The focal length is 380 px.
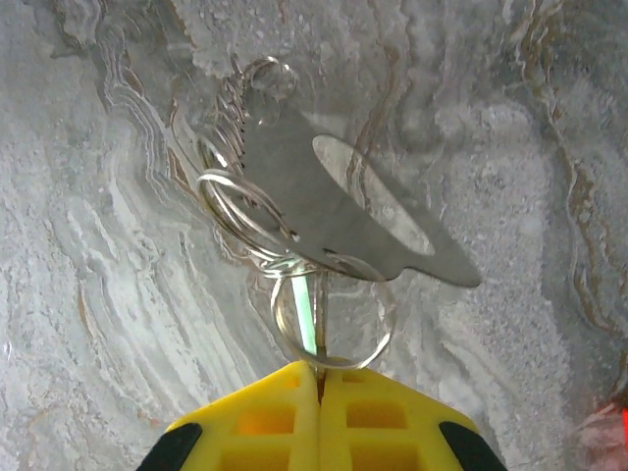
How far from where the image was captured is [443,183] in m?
0.193

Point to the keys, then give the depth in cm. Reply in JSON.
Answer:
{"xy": [323, 196], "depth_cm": 18.9}

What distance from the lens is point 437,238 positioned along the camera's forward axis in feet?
0.627

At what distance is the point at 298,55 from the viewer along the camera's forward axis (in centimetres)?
19.5

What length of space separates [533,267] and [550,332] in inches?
1.31

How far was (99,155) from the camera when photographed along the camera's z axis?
0.189 m

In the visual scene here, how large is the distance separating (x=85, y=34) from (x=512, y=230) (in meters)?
0.238

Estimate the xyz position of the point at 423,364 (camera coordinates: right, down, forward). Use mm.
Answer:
(53, 63, 187)

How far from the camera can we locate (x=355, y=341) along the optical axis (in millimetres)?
186

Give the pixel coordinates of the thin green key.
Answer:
[308, 315]

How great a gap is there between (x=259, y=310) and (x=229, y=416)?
4.72 inches

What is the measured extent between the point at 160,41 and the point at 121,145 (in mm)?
57

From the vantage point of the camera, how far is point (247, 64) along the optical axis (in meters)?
0.194

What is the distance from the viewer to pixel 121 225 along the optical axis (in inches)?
7.36

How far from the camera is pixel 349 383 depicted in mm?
79

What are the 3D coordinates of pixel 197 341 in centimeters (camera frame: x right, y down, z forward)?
(-5.7, 5.1, 18.4)
